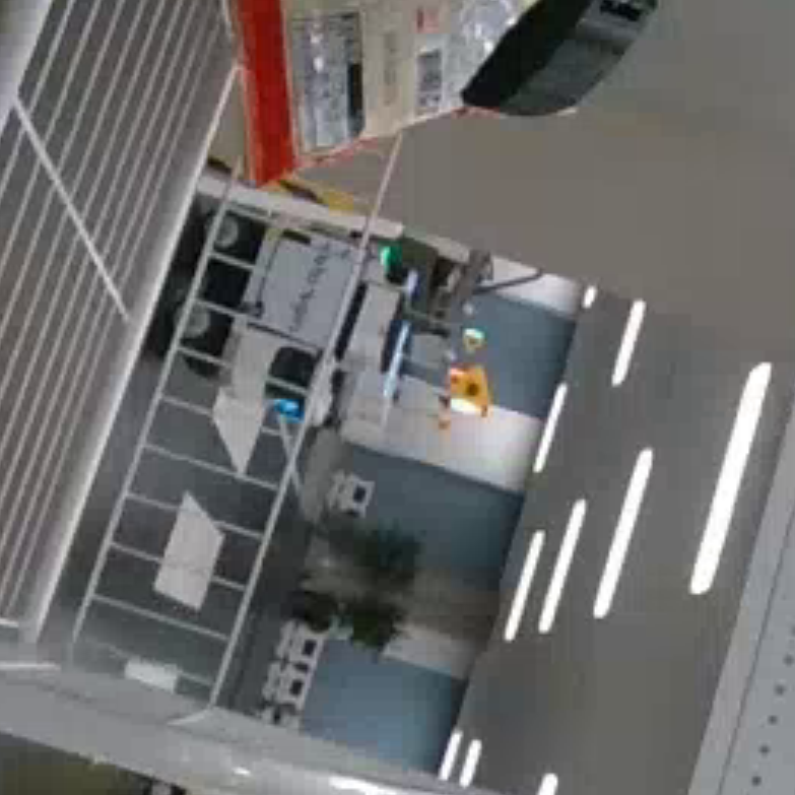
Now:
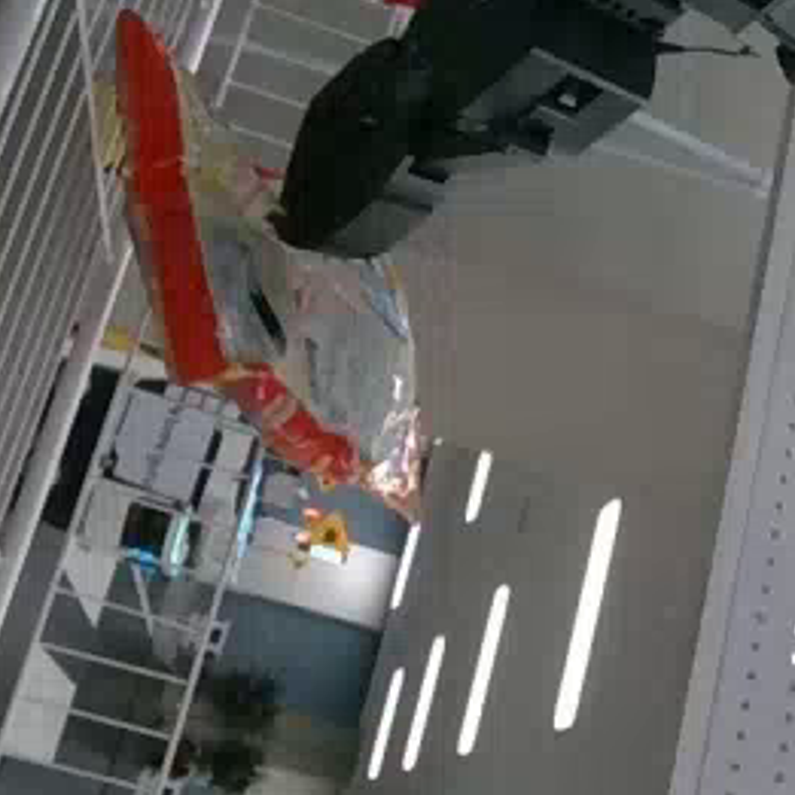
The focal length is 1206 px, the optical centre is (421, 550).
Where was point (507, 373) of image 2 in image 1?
[648, 211]
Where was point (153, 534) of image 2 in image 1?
[297, 383]
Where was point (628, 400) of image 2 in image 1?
[774, 240]
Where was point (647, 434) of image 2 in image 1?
[792, 277]
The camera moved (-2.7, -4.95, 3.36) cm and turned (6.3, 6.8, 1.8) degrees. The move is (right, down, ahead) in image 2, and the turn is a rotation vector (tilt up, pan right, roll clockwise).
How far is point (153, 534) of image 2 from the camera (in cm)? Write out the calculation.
Match in image 1: (297, 383)
Lens distortion: small
With the camera's turn undone = (297, 383) rotated by (-6.3, -6.8, -1.8) degrees = (148, 521)
Disparity in y = 521 - 534 = -13 px
Pixels from centre = 521 - 550 = -29 px
Depth = (focal length * move down - pixels from centre * move ahead) / disparity = (1206 * (-4.95) - (-29) * 3.36) / (-13) = (-5969.7 - (-97.44)) / (-13) = -5872.26 / (-13) = 451.7 cm
